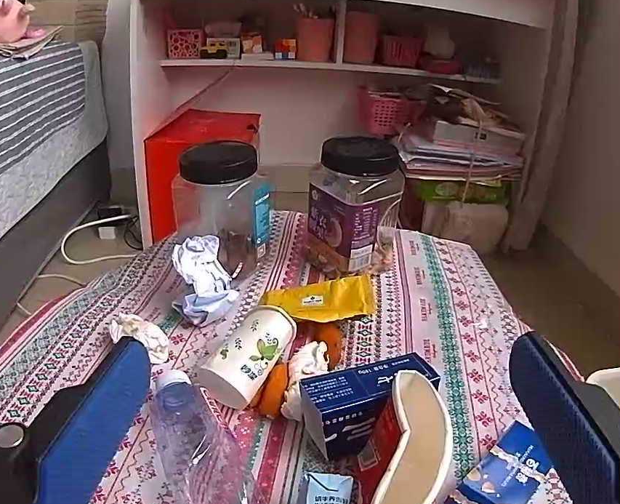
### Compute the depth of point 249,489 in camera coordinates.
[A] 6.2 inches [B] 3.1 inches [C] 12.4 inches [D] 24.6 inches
C

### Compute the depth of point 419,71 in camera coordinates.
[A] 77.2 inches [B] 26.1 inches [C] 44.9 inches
C

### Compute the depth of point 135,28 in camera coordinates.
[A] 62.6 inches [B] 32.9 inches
B

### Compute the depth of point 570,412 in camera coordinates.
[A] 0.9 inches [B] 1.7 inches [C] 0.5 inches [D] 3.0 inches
D

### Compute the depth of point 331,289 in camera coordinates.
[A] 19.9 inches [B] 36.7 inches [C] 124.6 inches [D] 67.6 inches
A

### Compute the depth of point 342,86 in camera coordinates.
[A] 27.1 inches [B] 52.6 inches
B

